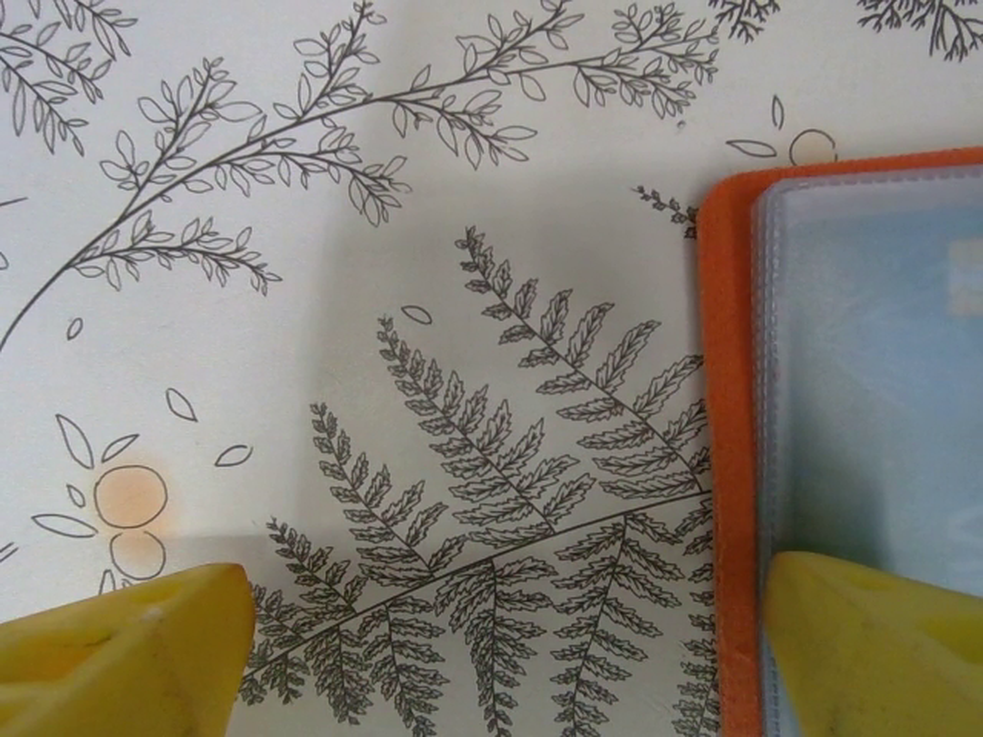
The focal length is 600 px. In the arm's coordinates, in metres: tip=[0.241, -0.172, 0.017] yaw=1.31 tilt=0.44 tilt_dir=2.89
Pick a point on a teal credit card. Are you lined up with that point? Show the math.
Teal credit card: pixel (868, 269)
Spot straight below the gripper: (508, 575)
Gap right in the picture: about 0.054 m
Gap up in the picture: about 0.049 m
Picture right, in the arm's axes = (cos(yaw), sin(yaw)) = (cos(1.31), sin(1.31)) = (0.258, 0.966)
Picture up, in the arm's axes = (-sin(yaw), cos(yaw)) = (-0.966, 0.258)
Move = gap right * picture right + gap up * picture up = 0.054 * (0.258, 0.966) + 0.049 * (-0.966, 0.258) = (-0.033, 0.065) m
New position = tip + move = (0.241, -0.172) + (-0.033, 0.065) = (0.208, -0.107) m
Length of the move = sqrt((-0.033)^2 + 0.065^2) = 0.073 m
Lined up (within 0.02 m)? 0.073 >= 0.02, so no
